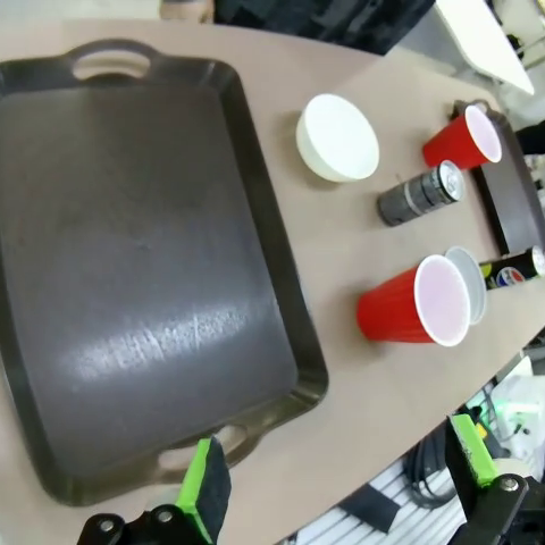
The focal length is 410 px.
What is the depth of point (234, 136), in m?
0.439
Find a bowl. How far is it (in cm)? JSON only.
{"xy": [336, 141], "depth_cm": 49.0}
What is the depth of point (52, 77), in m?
0.311
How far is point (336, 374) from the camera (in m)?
0.483
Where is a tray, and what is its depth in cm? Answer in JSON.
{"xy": [152, 324], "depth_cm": 35.1}
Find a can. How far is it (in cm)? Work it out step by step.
Position in the image: (437, 187)
Edge pixels: (413, 178), (429, 211)
Size in pixels = sqrt((429 - 413)**2 + (211 - 178)**2) = 37 px
Actual size ~ 4.8 cm
Depth = focal length * actual size / size in pixels = 410 * 4.8 / 37 = 53.2 cm
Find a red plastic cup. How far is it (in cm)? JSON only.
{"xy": [468, 142], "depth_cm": 58.5}
